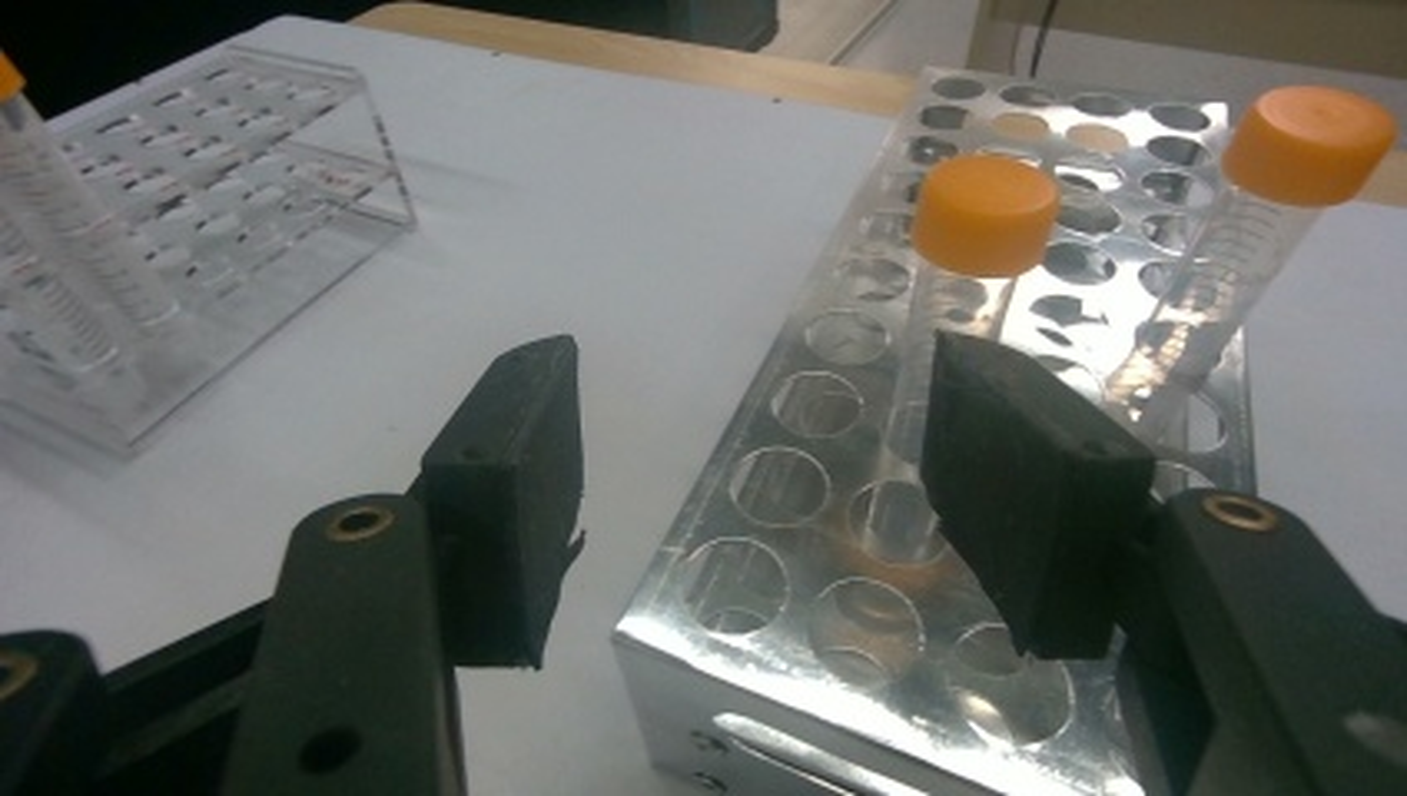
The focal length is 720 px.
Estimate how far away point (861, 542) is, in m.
0.132
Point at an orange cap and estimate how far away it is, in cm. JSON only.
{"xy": [1315, 134], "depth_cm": 11.7}
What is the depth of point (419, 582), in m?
0.063
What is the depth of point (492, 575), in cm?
7.7
